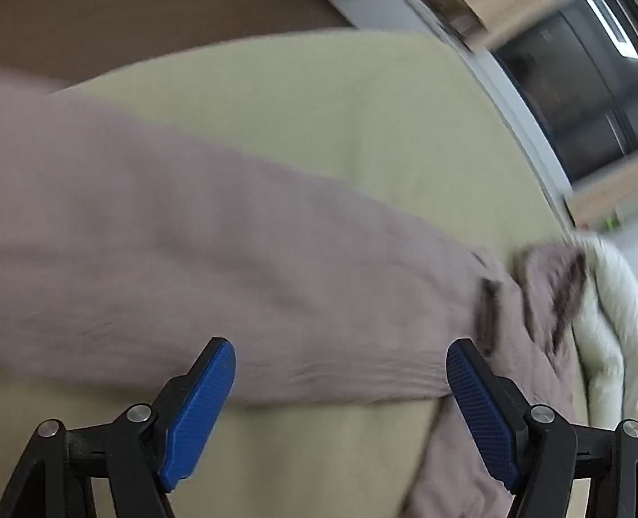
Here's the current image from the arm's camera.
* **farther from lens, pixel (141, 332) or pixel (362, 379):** pixel (362, 379)
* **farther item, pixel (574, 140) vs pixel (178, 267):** pixel (574, 140)
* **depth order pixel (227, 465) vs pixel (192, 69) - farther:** pixel (192, 69)
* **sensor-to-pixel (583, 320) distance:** 90.8 cm
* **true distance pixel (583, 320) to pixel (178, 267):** 122.6 cm
